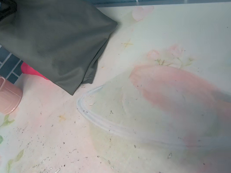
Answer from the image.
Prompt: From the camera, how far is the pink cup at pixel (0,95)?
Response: Approximately 34.1 centimeters.

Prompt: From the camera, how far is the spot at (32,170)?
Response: Approximately 26.7 centimeters.

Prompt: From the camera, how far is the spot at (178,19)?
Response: Approximately 35.2 centimeters.

